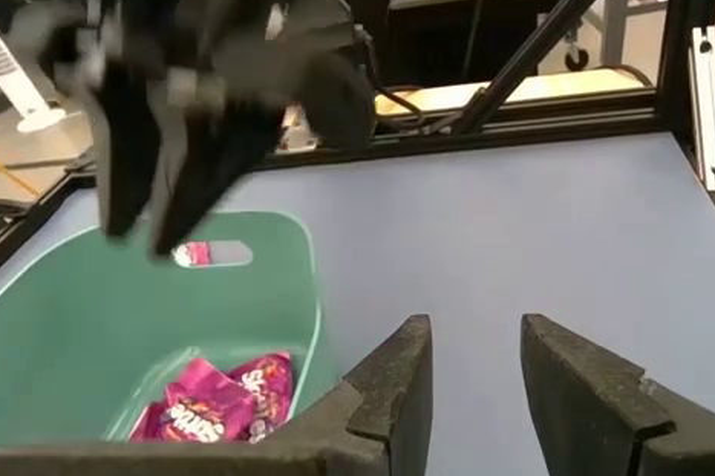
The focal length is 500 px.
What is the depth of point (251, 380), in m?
0.35
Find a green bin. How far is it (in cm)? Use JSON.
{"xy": [54, 368], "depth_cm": 31.3}
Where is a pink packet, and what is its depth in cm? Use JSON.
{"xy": [262, 375], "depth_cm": 35.1}
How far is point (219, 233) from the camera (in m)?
0.33
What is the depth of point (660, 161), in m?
0.49
